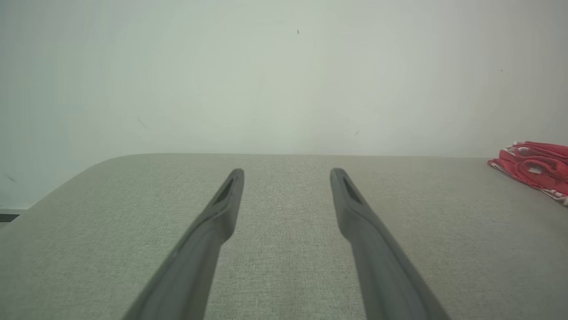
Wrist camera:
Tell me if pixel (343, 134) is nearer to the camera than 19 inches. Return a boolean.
False
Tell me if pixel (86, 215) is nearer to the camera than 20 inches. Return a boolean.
True
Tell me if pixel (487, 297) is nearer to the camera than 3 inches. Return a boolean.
False
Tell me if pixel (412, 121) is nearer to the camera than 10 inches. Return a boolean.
False
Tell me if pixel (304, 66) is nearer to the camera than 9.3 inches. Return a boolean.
False
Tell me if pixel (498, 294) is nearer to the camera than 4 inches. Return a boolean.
False
